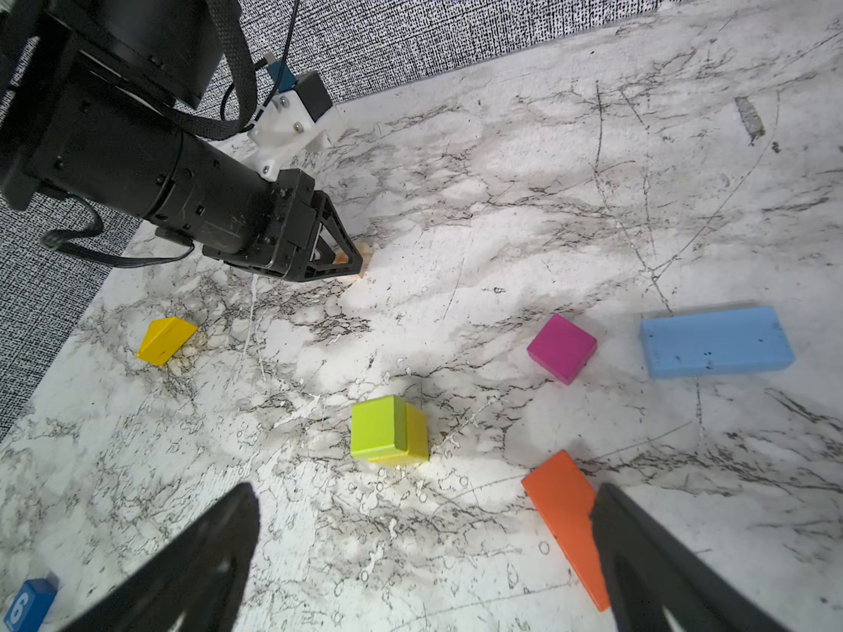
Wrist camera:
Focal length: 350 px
With respect to the fingertips, the orange slab at (x=558, y=488) shows up on the right side of the frame.
Taking the yellow cube at (x=168, y=332) as reference, the blue slab at (x=720, y=343) appears on the right side in the photo.
toward the yellow cube at (x=168, y=332), the camera-relative depth direction for the blue slab at (x=720, y=343): farther
Pushing the magenta cube at (x=562, y=347) to the yellow cube at (x=168, y=332) moves it, in depth from the camera, farther
The gripper backs away from the magenta cube at (x=562, y=347) by moving to the left.
In image terms, the vertical direction the blue slab at (x=720, y=343) must move to reach the orange slab at (x=558, y=488) is down.
toward the orange slab at (x=558, y=488), the camera-relative depth direction for the yellow cube at (x=168, y=332): closer
The way the orange slab at (x=558, y=488) must go, vertically in the frame, to land at the yellow cube at (x=168, y=332) is up.
